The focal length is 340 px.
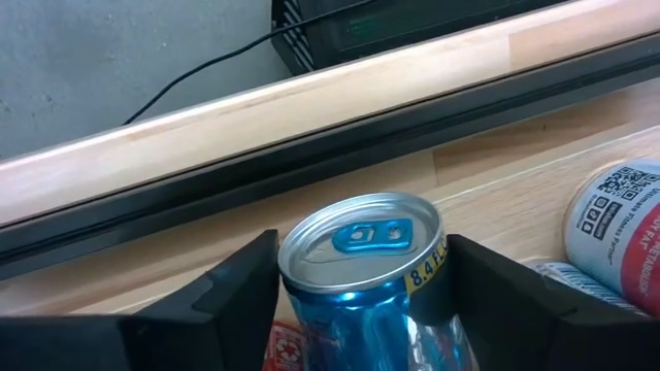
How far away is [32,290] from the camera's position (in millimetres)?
158

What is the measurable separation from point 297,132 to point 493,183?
86 millimetres

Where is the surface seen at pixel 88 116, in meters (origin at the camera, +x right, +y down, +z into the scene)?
(-0.641, -0.188, 0.866)

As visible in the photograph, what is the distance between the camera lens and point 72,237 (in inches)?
5.51

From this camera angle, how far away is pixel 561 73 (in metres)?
0.150

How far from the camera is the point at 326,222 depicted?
0.106 metres

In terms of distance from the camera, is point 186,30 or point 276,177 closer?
point 276,177

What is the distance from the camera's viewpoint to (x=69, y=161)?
141mm

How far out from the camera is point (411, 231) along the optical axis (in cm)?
9.4

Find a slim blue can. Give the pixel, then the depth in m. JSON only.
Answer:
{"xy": [360, 278], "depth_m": 0.083}

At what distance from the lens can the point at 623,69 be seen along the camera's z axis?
154 millimetres

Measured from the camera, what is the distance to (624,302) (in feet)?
0.395

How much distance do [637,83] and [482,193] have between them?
3.88 inches

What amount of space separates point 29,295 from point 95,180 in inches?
2.79

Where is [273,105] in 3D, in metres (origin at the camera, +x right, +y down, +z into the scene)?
(-0.026, -0.037, 0.148)

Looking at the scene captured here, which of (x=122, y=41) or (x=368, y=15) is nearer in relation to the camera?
(x=368, y=15)

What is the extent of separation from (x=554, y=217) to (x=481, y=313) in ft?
0.284
